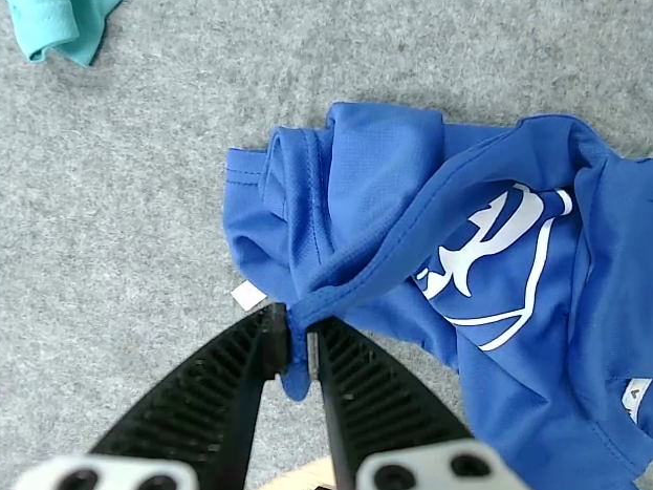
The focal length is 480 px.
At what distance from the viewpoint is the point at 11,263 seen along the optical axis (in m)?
0.264

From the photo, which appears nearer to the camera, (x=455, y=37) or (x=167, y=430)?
(x=167, y=430)

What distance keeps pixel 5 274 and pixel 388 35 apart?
246mm

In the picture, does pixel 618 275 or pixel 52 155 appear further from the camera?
pixel 52 155

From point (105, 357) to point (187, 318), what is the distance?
0.054 m

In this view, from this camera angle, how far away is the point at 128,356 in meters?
0.272

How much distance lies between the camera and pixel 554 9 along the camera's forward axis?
0.239m

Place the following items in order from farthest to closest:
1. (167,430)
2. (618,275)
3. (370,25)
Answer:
(370,25), (618,275), (167,430)

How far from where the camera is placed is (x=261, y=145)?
25.1cm

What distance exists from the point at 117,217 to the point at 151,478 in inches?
8.47

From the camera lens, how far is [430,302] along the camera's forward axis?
9.03 inches

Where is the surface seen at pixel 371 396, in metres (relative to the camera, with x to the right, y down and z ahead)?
(0.009, 0.030, 0.096)

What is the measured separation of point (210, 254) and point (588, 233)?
18.5cm

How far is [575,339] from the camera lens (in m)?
0.217

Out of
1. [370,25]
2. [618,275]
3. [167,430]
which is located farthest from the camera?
[370,25]

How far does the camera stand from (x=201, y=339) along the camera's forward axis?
10.60 inches

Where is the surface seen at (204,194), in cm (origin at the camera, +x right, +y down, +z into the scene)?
(-6.6, -2.7, 25.6)

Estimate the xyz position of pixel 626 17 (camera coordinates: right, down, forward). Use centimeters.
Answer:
(14.9, -11.3, 23.9)

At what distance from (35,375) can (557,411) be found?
0.918 feet

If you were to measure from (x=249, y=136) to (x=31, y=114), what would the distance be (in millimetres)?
117

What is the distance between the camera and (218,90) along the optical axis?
24.6 cm

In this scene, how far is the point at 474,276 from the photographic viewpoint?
0.725ft

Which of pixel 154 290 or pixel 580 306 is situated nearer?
pixel 580 306
